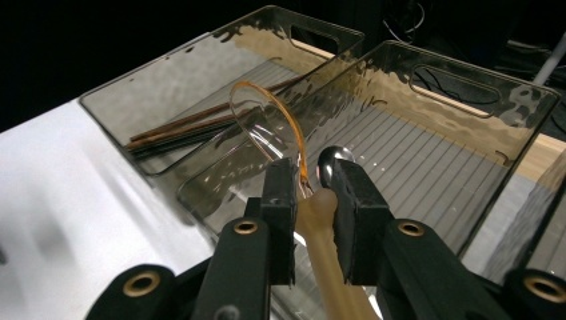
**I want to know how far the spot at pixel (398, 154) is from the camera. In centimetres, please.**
29.3

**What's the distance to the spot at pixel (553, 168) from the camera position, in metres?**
0.229

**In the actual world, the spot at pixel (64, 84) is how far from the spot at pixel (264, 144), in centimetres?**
48.4

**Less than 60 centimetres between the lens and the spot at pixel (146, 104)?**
yep

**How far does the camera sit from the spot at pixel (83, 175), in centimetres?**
31.7

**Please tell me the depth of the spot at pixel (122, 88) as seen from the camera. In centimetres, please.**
30.7

